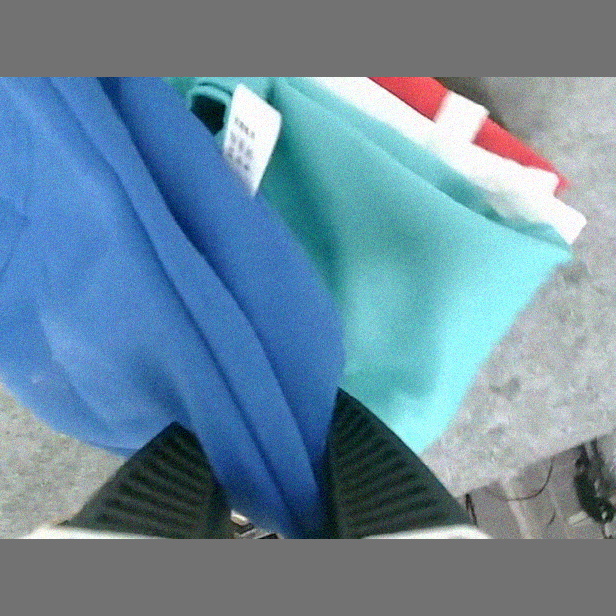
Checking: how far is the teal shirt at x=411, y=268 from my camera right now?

It's 16.3cm away.

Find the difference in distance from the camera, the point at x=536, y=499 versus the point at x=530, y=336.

Roughly 98.4cm.

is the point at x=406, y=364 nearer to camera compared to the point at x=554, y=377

yep

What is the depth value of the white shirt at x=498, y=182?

I'd estimate 17.6cm.

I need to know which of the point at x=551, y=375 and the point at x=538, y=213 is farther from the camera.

The point at x=551, y=375 is the farther one.

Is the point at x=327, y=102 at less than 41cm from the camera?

yep

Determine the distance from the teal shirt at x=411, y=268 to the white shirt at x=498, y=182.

About 4.9cm, straight-line.

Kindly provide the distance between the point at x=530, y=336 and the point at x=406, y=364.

Around 13.0cm, point to point.

